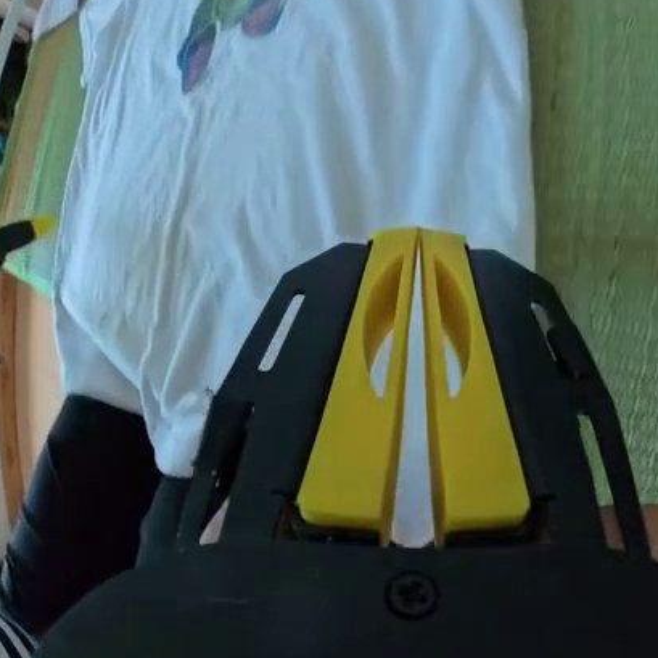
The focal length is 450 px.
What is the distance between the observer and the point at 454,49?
21.3 cm

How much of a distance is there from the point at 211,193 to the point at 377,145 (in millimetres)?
159

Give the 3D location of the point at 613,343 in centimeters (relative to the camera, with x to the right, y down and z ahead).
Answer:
(12.4, 1.0, 17.5)

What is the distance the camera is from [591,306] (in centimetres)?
18.1

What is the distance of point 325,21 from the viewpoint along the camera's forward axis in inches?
10.86

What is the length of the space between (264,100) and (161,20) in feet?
0.896

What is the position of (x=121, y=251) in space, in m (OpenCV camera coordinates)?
(-0.220, -0.073, 0.453)

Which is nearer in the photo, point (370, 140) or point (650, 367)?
point (650, 367)

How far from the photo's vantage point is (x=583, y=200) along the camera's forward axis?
7.06 inches

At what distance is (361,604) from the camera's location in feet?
0.167

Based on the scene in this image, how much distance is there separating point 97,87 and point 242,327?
0.488m

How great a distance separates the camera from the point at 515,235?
0.196 m

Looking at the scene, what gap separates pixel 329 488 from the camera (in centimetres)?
6.8

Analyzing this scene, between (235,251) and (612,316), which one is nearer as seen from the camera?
(612,316)

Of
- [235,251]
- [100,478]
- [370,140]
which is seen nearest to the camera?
[370,140]

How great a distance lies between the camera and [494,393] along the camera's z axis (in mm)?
75

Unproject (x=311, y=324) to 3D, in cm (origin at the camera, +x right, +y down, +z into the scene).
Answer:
(-0.4, -0.1, 9.1)

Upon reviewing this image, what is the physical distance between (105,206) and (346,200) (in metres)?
0.362

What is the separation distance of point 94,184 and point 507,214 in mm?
517

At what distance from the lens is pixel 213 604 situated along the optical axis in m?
0.052

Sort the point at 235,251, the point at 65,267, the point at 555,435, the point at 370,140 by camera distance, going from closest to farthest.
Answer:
the point at 555,435
the point at 370,140
the point at 235,251
the point at 65,267

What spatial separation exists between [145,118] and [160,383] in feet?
0.920
